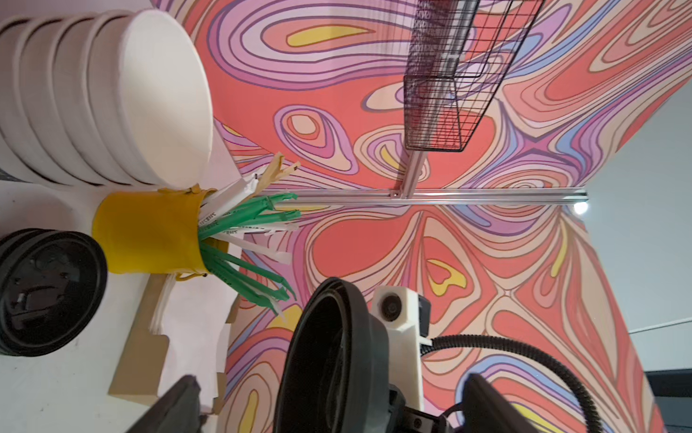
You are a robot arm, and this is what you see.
Could you estimate how far the spot at pixel (112, 429) is from the camera?
A. 23.6 cm B. 34.8 cm

B

If you measured straight from the spot at pixel (564, 174) to the spot at pixel (407, 354) with a ruler, what would you get?
A. 23.6 cm B. 86.7 cm C. 36.4 cm D. 56.2 cm

B

Would you say the spot at pixel (564, 174) sits under 40 cm away from the camera?
A. No B. Yes

A

the depth at the spot at pixel (570, 248)?
A. 50.5 cm B. 87.3 cm C. 151.0 cm

B

Tell me how far into the scene the spot at pixel (419, 200) sits, measured from the camera.
A. 64.0 cm B. 92.3 cm C. 133.2 cm D. 44.4 cm

B

What is the depth value of the spot at pixel (407, 354)?
A. 24.9 cm B. 42.7 cm C. 14.6 cm

A

Guess how far the spot at pixel (206, 256) is from the lens.
A. 69.4 cm B. 35.3 cm C. 97.3 cm D. 49.5 cm

B

